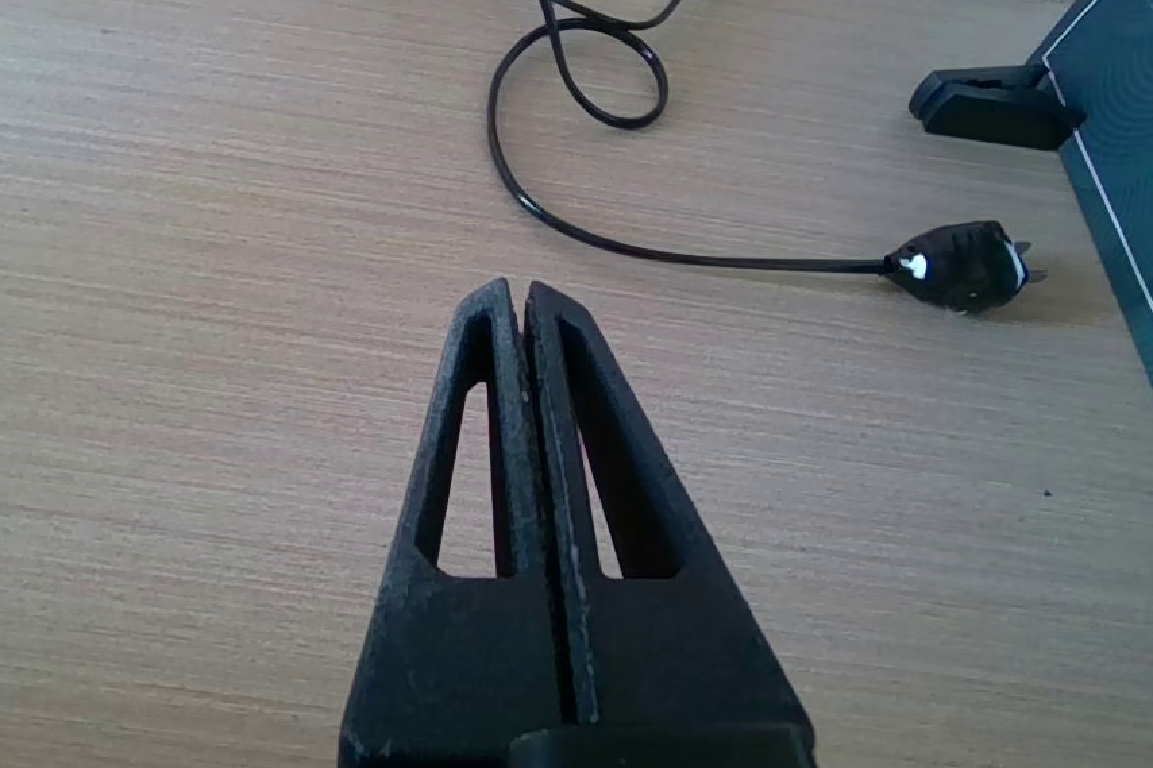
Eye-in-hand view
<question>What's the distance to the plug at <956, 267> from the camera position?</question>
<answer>12.1 inches.</answer>
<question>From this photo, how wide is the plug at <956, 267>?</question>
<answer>1.3 inches.</answer>
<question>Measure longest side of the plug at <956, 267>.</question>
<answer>1.8 inches.</answer>
